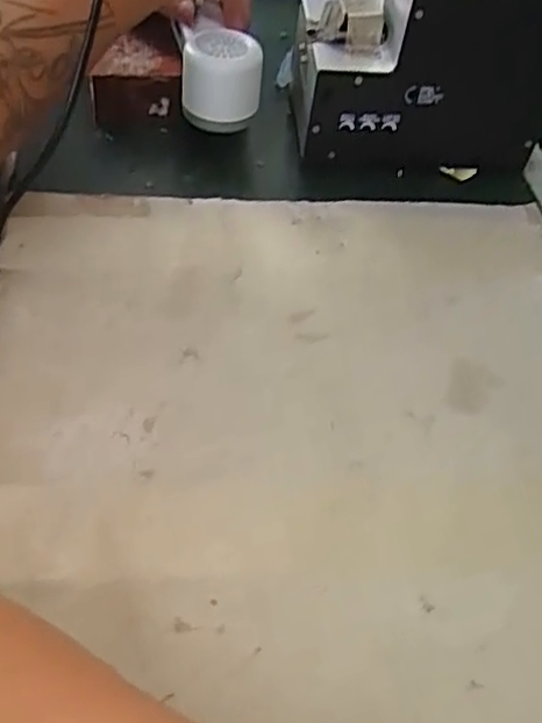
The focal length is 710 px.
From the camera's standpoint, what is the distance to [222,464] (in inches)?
15.17

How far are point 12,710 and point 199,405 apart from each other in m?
0.206

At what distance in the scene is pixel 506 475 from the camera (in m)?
0.403

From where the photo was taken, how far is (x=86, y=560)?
335mm

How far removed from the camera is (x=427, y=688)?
0.322 m

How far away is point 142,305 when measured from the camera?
1.496 ft

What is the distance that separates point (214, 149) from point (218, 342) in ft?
0.703

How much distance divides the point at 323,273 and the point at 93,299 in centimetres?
15.9

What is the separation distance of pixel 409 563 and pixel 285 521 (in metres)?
0.067

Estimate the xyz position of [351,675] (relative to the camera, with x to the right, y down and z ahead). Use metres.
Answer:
(0.037, 0.146, 0.320)

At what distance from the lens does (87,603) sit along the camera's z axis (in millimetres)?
320

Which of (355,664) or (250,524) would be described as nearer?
(355,664)

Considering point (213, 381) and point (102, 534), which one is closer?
point (102, 534)

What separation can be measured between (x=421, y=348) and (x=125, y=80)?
1.043 feet

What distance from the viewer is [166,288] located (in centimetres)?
46.6

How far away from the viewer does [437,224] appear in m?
0.552

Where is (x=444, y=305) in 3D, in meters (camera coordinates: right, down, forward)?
(0.117, -0.037, 0.494)

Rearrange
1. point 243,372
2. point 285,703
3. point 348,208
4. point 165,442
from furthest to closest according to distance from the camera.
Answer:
1. point 348,208
2. point 243,372
3. point 165,442
4. point 285,703

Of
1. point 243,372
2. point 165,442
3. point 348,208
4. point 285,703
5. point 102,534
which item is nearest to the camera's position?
point 285,703

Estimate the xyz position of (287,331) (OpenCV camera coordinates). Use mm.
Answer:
(10, -18, 458)

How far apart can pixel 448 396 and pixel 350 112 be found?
0.781 ft

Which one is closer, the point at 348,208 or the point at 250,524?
the point at 250,524

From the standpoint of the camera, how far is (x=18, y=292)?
45.8 centimetres
